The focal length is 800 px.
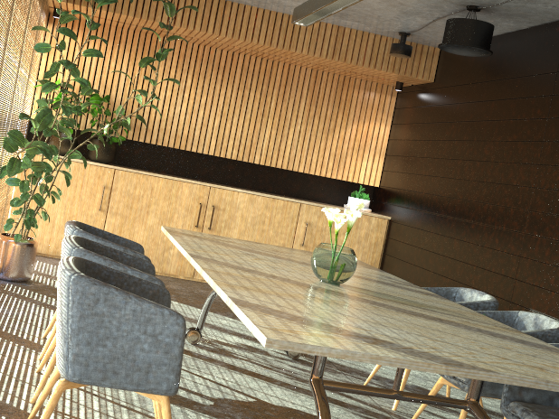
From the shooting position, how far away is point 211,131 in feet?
35.4

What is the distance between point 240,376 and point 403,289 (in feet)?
4.64

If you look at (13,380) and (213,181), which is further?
(213,181)

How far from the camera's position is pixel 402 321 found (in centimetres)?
423

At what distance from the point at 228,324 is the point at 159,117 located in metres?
3.71

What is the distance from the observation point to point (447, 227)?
9285 mm

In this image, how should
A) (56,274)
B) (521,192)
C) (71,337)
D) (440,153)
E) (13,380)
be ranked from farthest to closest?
(440,153) → (56,274) → (521,192) → (13,380) → (71,337)

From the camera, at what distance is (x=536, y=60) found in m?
8.08

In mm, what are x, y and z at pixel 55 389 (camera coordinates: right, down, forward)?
(-1061, 857, 3758)

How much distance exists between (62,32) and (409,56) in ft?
14.2

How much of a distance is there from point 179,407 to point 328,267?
128 centimetres

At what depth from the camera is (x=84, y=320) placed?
12.1 ft

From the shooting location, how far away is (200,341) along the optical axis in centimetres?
696

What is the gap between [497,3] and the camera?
7592 millimetres

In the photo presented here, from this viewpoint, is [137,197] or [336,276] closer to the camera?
[336,276]

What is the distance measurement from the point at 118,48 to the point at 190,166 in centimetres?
187

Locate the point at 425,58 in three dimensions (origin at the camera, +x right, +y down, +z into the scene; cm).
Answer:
(183, -191, 1022)

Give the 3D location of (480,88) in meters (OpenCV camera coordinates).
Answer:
(2.22, -1.34, 9.08)

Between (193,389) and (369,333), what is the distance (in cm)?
218

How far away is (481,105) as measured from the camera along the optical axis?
900 cm

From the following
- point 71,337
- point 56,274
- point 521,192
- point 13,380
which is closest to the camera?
point 71,337

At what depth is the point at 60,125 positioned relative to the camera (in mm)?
8286

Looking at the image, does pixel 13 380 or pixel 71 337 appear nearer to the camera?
pixel 71 337
